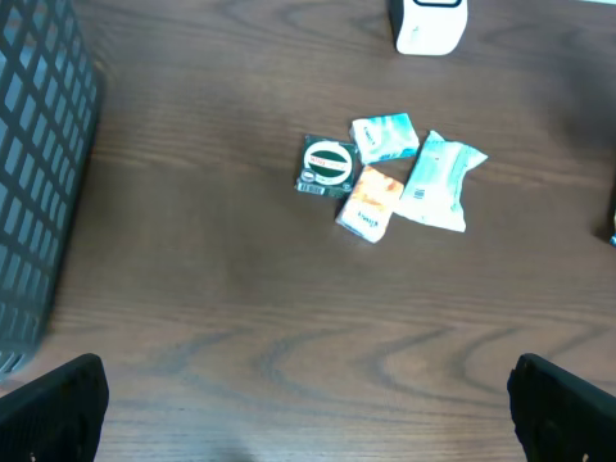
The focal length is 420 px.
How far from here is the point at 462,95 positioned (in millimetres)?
574

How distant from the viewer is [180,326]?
0.42 meters

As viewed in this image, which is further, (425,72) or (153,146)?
(425,72)

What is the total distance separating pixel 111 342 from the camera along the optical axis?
40.5cm

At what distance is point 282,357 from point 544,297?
31.4cm

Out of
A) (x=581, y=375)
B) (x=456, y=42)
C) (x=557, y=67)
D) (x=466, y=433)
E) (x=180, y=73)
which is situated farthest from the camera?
(x=557, y=67)

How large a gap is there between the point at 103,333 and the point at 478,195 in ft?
1.49

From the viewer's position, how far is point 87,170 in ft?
1.51

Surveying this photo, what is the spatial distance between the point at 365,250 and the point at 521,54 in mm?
407

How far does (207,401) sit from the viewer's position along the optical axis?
15.72 inches

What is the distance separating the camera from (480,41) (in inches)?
24.17

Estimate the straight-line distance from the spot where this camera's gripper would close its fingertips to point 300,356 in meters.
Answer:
0.34

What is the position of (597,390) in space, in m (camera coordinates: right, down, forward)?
(0.051, 0.028, 0.073)

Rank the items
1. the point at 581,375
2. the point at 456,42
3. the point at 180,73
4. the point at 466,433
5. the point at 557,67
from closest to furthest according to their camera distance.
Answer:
the point at 466,433, the point at 581,375, the point at 180,73, the point at 456,42, the point at 557,67

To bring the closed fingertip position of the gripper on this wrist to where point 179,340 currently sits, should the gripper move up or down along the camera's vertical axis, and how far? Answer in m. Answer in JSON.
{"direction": "down", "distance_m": 0.076}

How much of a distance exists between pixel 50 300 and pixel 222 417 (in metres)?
0.20

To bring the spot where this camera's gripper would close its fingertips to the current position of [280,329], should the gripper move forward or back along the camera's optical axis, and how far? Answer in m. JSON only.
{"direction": "forward", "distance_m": 0.337}

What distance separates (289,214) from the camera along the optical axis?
0.48 meters

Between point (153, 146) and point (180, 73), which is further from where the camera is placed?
point (180, 73)

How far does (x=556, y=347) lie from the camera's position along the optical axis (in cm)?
46.9

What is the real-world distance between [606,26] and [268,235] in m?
0.65

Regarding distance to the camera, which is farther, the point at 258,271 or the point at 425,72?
the point at 425,72

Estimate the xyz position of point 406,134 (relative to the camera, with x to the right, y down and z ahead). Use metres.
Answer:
(0.118, -0.116, 0.501)

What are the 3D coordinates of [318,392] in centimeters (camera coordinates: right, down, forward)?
(1.1, 16.2, 41.7)

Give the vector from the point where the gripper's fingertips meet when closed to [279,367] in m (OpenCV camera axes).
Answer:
(-0.028, 0.104, 0.324)

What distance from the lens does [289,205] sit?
481 mm

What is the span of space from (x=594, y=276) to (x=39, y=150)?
60.2 centimetres
